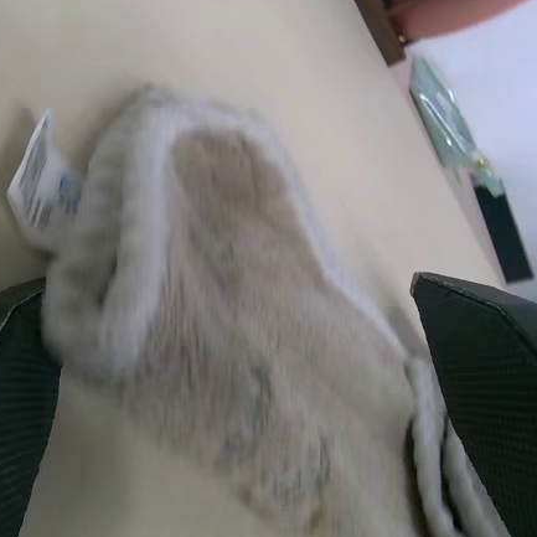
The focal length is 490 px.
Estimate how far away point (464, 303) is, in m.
0.083
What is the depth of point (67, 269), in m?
0.085
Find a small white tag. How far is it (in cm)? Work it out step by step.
Position in the image: (40, 180)
Edges: (18, 167), (79, 194)
Span in the image = sqrt((79 - 18)**2 + (194 - 167)**2) = 67 px
Physical span ~ 1.2 cm
Depth = focal length * physical span / span in the image = 490 * 1.2 / 67 = 8.8 cm
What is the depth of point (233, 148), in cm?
13.5
